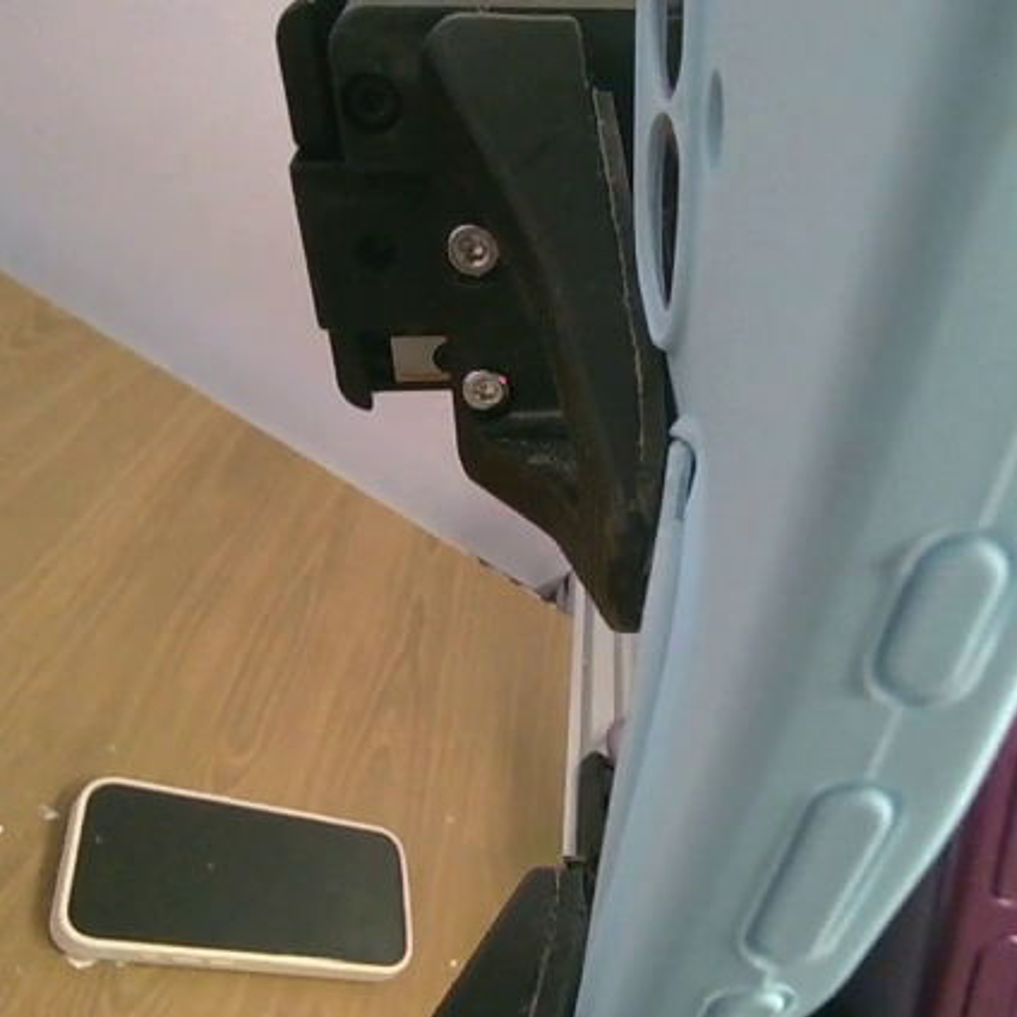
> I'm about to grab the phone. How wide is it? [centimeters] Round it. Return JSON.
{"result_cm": 7}
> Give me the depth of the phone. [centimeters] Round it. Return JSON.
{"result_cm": 39}
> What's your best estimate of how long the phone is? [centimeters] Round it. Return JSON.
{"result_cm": 15}
